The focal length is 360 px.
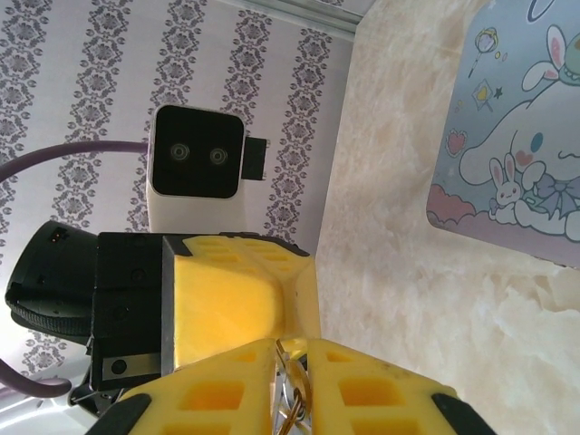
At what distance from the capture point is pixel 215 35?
2.351ft

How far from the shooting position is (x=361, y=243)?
1.639ft

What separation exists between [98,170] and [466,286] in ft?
2.175

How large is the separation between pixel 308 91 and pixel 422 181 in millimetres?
463

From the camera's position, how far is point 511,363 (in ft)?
0.747

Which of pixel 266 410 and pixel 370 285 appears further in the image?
pixel 370 285

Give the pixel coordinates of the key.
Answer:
[294, 395]

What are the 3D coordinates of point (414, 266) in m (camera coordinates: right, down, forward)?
(0.125, 0.046, 0.357)

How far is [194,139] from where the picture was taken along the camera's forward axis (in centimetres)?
16.5

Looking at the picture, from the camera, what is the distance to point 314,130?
0.762m

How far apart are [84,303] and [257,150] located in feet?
0.447

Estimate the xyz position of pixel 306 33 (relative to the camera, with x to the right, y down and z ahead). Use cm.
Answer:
(3.5, -39.8, 75.3)

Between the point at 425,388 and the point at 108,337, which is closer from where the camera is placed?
the point at 425,388

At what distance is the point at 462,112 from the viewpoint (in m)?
0.201

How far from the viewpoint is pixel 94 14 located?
0.670 meters

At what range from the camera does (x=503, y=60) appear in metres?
0.175

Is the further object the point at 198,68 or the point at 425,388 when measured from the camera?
the point at 198,68

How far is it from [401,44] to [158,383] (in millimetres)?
531
